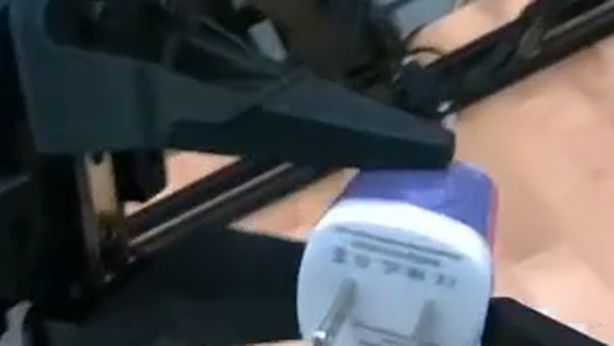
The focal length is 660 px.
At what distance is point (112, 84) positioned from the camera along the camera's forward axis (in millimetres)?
127

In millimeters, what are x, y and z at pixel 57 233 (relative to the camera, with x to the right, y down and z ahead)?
(-57, 14, 147)

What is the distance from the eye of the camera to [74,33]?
0.130 meters

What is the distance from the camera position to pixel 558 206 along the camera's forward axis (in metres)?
0.542

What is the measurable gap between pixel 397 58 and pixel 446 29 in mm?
204

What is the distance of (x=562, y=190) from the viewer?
55.4 centimetres

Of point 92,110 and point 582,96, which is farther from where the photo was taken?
point 582,96

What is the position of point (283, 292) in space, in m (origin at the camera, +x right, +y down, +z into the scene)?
(-0.005, 0.026, 0.142)

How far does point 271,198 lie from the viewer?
69.5 cm

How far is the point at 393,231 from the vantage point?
0.338 feet

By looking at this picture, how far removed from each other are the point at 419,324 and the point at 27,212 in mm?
88

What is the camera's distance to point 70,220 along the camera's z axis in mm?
150

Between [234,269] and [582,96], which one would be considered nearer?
[234,269]

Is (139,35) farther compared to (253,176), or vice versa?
(253,176)

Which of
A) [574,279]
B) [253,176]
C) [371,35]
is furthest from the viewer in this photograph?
[253,176]

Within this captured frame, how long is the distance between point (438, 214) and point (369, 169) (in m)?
0.022

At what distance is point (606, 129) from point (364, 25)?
227mm

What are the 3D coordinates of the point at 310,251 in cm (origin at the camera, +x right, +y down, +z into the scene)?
(0.0, 1.3, 10.9)

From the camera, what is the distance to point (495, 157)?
61.5 centimetres

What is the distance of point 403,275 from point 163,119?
0.057 meters

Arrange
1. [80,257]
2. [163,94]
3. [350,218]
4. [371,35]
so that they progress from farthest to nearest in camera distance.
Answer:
1. [371,35]
2. [80,257]
3. [163,94]
4. [350,218]

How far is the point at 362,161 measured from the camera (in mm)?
123

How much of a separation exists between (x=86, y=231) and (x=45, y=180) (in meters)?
0.015
